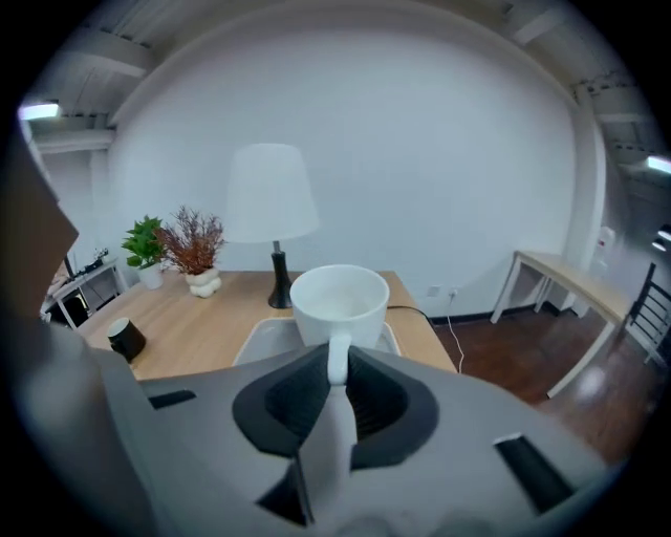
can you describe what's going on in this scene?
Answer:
a gripper is in front of a wooden table, with a white mug right at its jaws. a lamp, two plants, a dark cup and a light tray are also on the table. behind it there's a plain white wall, with another table and a dark chair off to the right.
Can you see whether the spot at pixel x=194, y=292 or the spot at pixel x=381, y=199 is farther from the camera?
Answer:
the spot at pixel x=381, y=199
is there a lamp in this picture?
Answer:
yes, there's a lamp with a white shade and a dark base.
Depth ordering question: the spot at pixel x=450, y=328 in front of the spot at pixel x=470, y=213 relative to the camera?
Answer:
no
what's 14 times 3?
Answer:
42
I want the one farther from the camera, the white ceramic cup at x=339, y=298 or the spot at pixel x=471, y=312.
Answer:
the spot at pixel x=471, y=312
Guess how far the spot at pixel x=456, y=302 is from the lens. A rough figure will do.
Answer:
109 centimeters
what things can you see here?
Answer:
mugs, a lamp, plants, a tray, tables, a chair and a gripper
